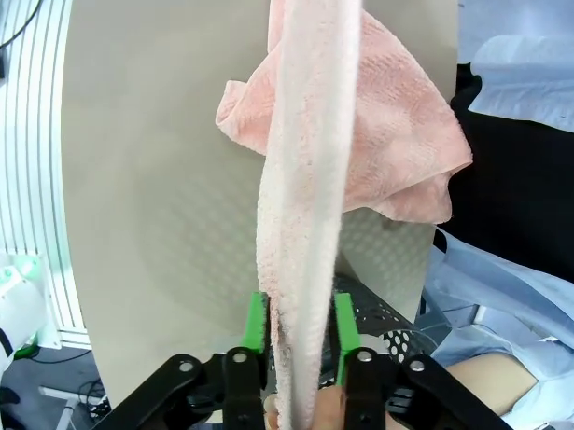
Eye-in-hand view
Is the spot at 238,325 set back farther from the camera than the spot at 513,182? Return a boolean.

true

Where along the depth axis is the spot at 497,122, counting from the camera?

about 41 centimetres

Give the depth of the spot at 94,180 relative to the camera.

about 42 centimetres

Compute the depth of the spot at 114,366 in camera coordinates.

about 51 centimetres

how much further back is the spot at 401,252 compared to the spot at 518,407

about 32 centimetres

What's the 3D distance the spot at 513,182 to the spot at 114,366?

about 71 centimetres

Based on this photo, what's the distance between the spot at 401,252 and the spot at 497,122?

about 26 centimetres

